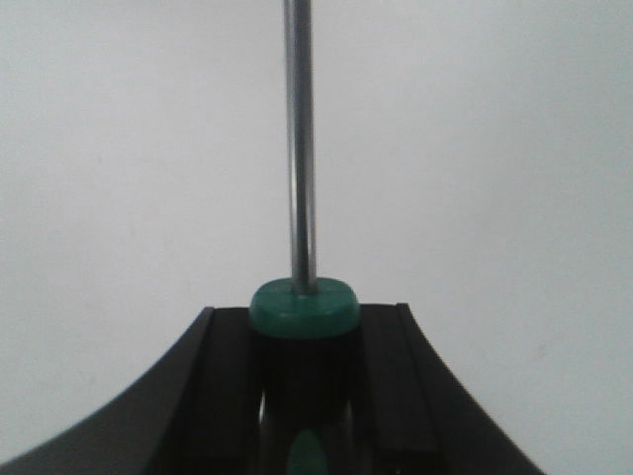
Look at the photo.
Hey, which is nearer the camera, point <459, 20> or point <23, 377>?
I'd say point <23, 377>.
Hey, which is nearer the camera, point <201, 386> or point <456, 273>?
I'd say point <201, 386>.
Is point <564, 222> at less than 20 inches from the camera?
yes
Does point <515, 293> lie beyond 7 inches of the camera?
yes
Camera-to-point <609, 41> range?
It's about 10.9 inches away.
What is the direct line distance between point <564, 222> and point <23, 377>?
Roughly 11.0 inches.
